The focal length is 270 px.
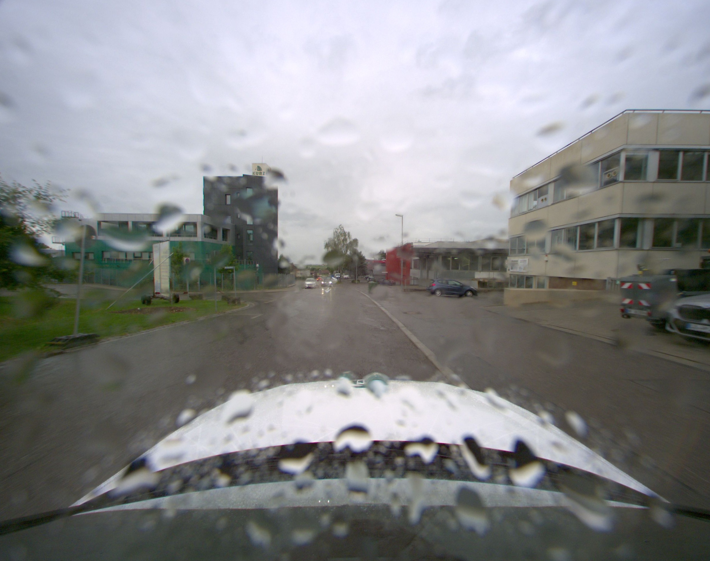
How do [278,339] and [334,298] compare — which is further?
[334,298]

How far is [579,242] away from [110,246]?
193 ft

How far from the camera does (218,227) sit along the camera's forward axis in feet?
155

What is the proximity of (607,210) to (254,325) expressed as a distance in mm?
17730

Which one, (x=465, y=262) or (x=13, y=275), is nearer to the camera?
(x=13, y=275)

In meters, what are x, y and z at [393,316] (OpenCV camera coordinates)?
(1.31, 1.44, 10.38)

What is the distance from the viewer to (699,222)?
49.0 ft

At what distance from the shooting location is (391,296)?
2086 centimetres

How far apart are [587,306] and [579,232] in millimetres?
6677

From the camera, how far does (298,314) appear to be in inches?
455

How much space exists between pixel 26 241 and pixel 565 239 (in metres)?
24.9

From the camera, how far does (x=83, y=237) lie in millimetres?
6734

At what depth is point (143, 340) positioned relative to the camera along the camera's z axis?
699 cm

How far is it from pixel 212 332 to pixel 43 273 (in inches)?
170

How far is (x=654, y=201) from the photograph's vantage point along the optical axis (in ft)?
42.5

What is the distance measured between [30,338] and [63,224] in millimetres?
3064

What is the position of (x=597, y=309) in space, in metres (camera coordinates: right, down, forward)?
(9.47, 1.20, 10.57)

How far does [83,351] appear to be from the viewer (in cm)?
601

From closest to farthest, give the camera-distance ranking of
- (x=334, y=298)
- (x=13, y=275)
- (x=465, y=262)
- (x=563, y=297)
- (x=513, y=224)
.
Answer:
(x=13, y=275)
(x=563, y=297)
(x=334, y=298)
(x=513, y=224)
(x=465, y=262)

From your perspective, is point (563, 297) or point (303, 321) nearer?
point (303, 321)

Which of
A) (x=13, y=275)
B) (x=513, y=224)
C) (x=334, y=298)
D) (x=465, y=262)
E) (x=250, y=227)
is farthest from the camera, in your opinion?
(x=250, y=227)

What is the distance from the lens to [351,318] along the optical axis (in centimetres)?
1006

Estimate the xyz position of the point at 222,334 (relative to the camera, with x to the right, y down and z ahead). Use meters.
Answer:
(-4.02, 1.60, 7.75)
